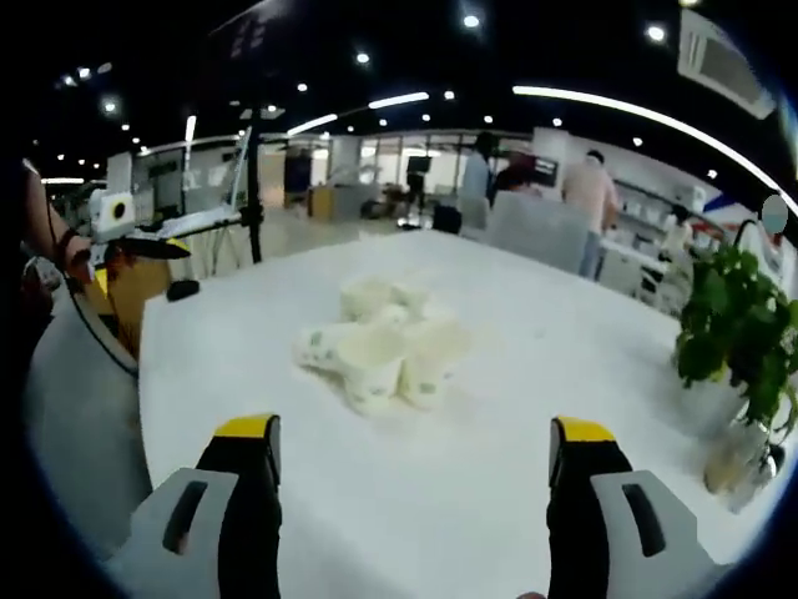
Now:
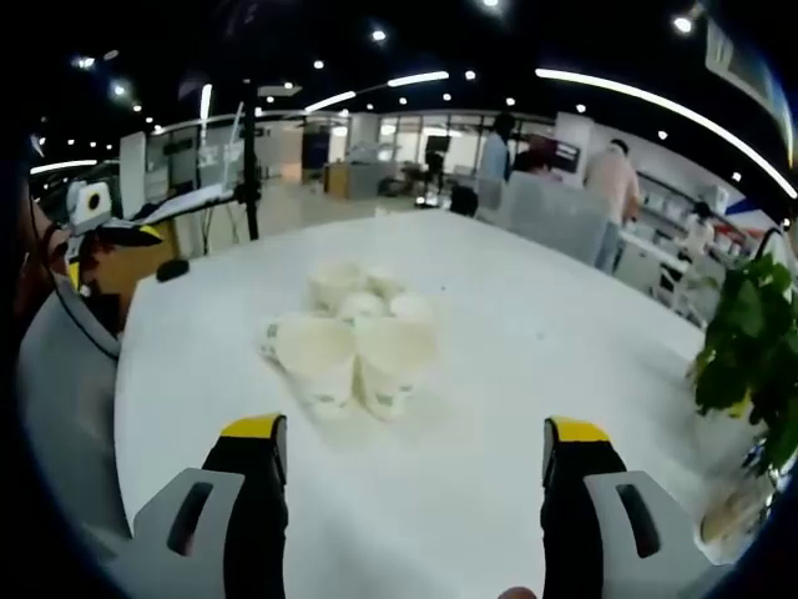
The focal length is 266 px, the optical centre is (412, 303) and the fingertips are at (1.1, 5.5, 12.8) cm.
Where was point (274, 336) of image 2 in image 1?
[317, 344]
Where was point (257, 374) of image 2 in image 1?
[298, 380]
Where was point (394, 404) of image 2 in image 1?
[436, 393]
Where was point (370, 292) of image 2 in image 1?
[395, 302]
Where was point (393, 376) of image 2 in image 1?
[436, 367]
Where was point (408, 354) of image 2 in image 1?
[447, 349]
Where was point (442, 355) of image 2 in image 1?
[471, 350]
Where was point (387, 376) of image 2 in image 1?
[431, 367]
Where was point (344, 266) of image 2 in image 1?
[370, 281]
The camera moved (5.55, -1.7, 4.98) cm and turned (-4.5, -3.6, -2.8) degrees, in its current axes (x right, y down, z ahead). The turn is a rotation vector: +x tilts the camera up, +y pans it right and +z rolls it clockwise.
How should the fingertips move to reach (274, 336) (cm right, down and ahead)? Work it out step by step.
Match in image 1: (317, 344)
Lens distortion: too large to triangulate
Depth by eye ~ 26.2 cm
Right of the camera ~ -15.0 cm
Down from the camera ~ 3.6 cm
Offset = (right, down, depth) - fingertips = (-15.0, 3.6, 26.2) - (1.1, 5.5, 12.8) = (-16.1, -1.9, 13.4) cm
Between the fingers? no
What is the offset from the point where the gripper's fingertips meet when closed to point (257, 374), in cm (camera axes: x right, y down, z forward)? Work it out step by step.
Match in image 1: (298, 380)
Lens distortion: too large to triangulate
Depth by eye ~ 26.9 cm
Right of the camera ~ -18.4 cm
Down from the camera ~ 8.5 cm
Offset = (right, down, depth) - fingertips = (-18.4, 8.5, 26.9) - (1.1, 5.5, 12.8) = (-19.5, 3.0, 14.1) cm
Between the fingers? no
